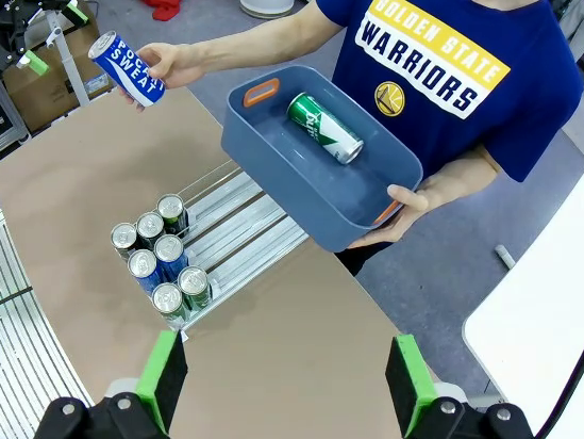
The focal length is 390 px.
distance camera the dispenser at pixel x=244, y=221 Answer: 85.0cm
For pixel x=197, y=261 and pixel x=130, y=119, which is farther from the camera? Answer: pixel x=130, y=119
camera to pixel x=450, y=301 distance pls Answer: 169.5cm
